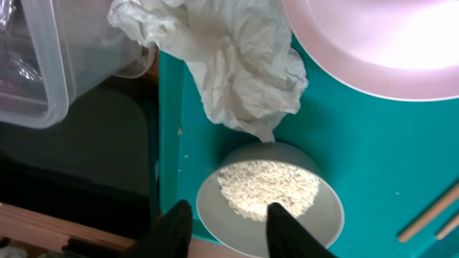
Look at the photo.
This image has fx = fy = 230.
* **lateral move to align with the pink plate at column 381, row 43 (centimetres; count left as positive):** -10.0
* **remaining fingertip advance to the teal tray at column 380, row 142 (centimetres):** 9.7
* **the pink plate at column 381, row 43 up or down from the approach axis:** up
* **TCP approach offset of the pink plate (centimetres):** 9.0
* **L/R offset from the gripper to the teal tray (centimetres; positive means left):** -12.5
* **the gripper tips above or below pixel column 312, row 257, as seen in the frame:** above
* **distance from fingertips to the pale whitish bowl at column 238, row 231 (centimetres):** 15.0
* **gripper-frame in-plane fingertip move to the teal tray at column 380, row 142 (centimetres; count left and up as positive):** -12.5, -2.2
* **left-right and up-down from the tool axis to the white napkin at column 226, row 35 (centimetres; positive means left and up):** 0.2, 6.0
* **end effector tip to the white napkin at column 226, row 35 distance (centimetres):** 11.3
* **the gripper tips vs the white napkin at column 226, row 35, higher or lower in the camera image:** lower
